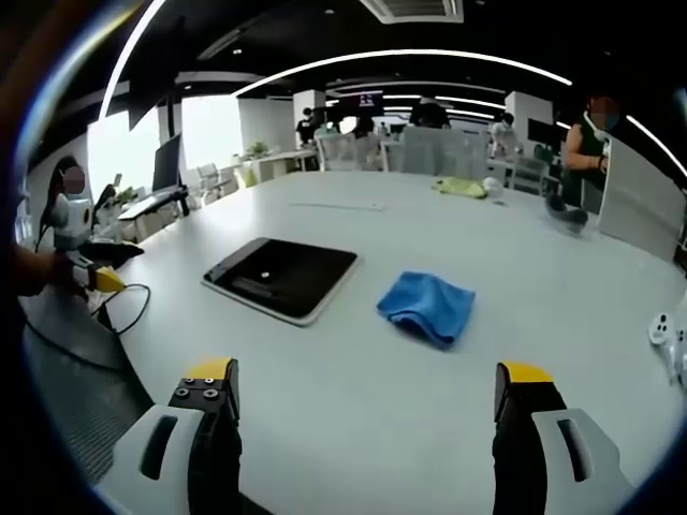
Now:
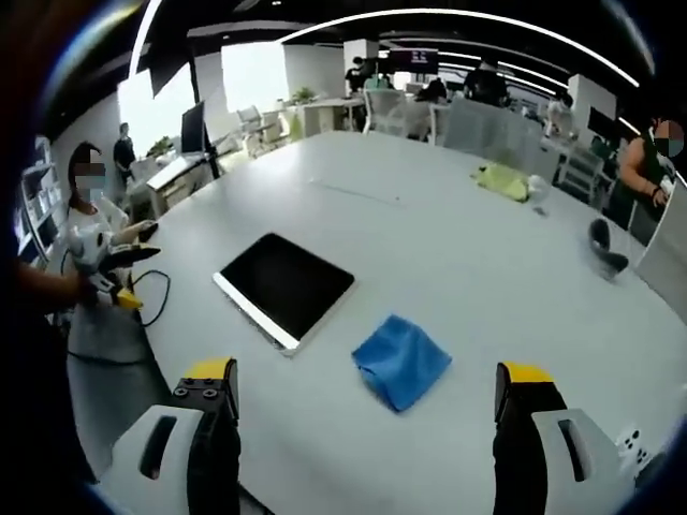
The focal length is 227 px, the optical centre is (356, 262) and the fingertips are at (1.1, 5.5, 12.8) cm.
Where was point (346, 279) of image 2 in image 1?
[349, 257]
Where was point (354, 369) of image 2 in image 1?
[381, 320]
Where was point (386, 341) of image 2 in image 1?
[407, 292]
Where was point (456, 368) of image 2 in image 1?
[480, 305]
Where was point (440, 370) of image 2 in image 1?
[470, 304]
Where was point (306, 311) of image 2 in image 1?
[316, 285]
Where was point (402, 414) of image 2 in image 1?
[446, 348]
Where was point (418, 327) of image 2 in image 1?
[433, 274]
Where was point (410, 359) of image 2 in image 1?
[438, 298]
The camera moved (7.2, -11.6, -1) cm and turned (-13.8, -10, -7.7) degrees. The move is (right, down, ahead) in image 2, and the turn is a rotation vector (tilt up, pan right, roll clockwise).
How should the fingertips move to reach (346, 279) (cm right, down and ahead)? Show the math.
Same point in image 1: (349, 257)
Lens distortion: small
Without the rotation = (349, 257) rotated by (13.8, 10, 7.7) degrees = (394, 202)
Disparity in y = 202 - 279 = -77 px
Pixels from centre = 202 - 262 = -60 px
Depth = (focal length * move down - pixels from centre * move ahead) / disparity = (227 * (-11.6) - (-60) * (-1)) / (-77) = (-2633.2 - 60) / (-77) = -2693.2 / (-77) = 35.0 cm
Right of the camera = (x - centre x) * depth / focal length = (346 - 356) * 35.0 / 227 = -1.5 cm
Down from the camera = (y - centre y) * depth / focal length = (279 - 262) * 35.0 / 227 = 2.6 cm
Offset = (right, down, depth) - fingertips = (-1.5, 2.6, 35.0) - (1.1, 5.5, 12.8) = (-2.6, -2.9, 22.2) cm
Between the fingers? no
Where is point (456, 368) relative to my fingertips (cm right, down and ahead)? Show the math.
Same point in image 1: (480, 305)
Lens distortion: too large to triangulate
Depth by eye: about 24.5 cm
Right of the camera: about 12.6 cm
Down from the camera: about 13.4 cm
Offset = (right, down, depth) - fingertips = (12.6, 13.4, 24.5) - (1.1, 5.5, 12.8) = (11.5, 7.9, 11.7) cm
Between the fingers? no
